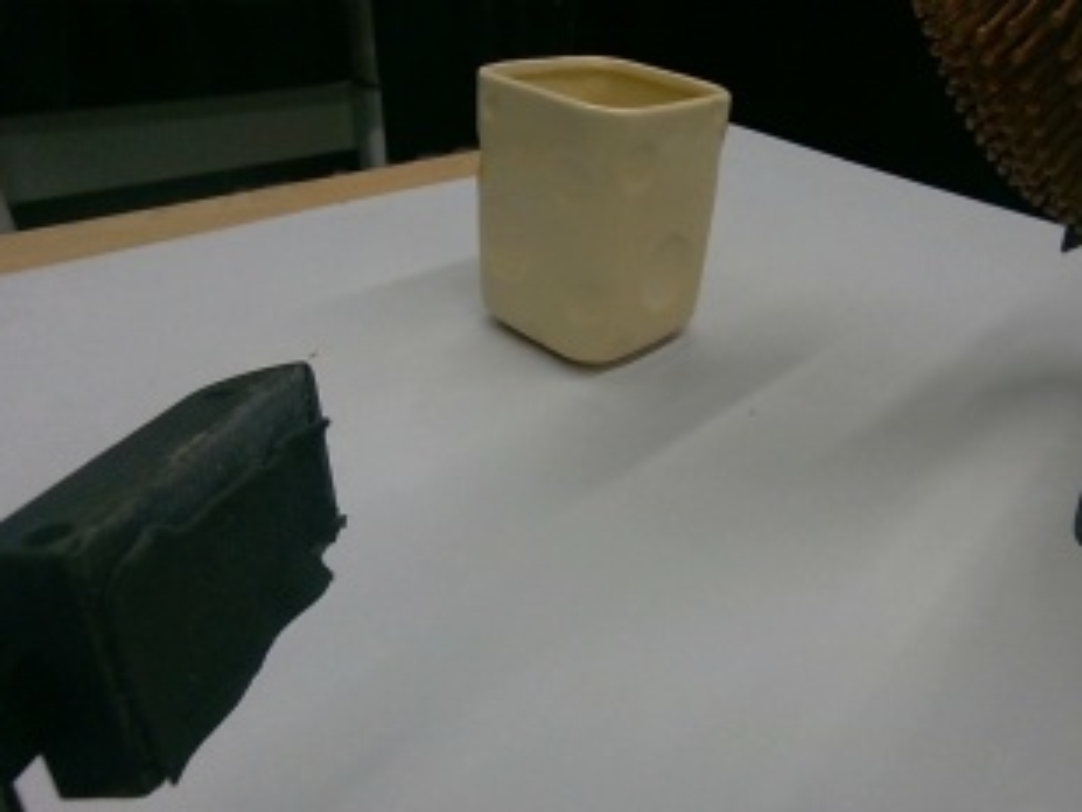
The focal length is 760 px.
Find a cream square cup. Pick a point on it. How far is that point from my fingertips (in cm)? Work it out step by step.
Where the fingertips would meet: pixel (684, 387), depth ≈ 10.8 cm
Cream square cup: pixel (604, 131), depth ≈ 26.9 cm
Forward = object depth − fingertip depth = 26.9 − 10.8 = 16.1 cm
Right of the fingertips ≈ -2.1 cm
Down from the fingertips ≈ -9.8 cm
Distance = √(forward² + right² + down²) = √(16.1² + (-2.1)² + (-9.8)²) = 19.0 cm
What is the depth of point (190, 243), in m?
0.39
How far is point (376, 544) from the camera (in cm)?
23.5
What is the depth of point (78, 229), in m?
0.42
